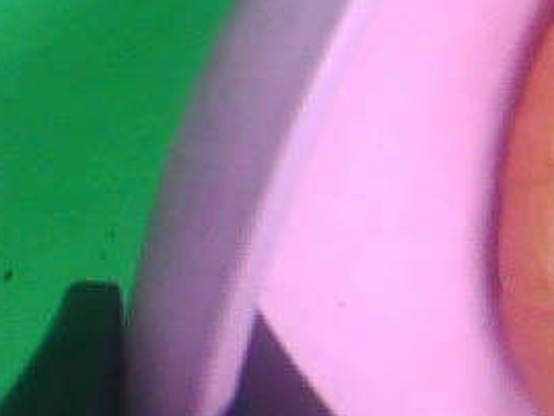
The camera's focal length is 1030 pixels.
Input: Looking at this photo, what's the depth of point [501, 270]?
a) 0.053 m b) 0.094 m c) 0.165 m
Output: c
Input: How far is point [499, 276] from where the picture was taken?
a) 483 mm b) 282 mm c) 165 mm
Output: c
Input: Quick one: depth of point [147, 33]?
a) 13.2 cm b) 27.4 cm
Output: b
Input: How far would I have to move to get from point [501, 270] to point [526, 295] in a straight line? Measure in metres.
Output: 0.007 m
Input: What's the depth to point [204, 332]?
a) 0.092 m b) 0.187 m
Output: a
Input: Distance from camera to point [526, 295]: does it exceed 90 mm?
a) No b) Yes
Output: b
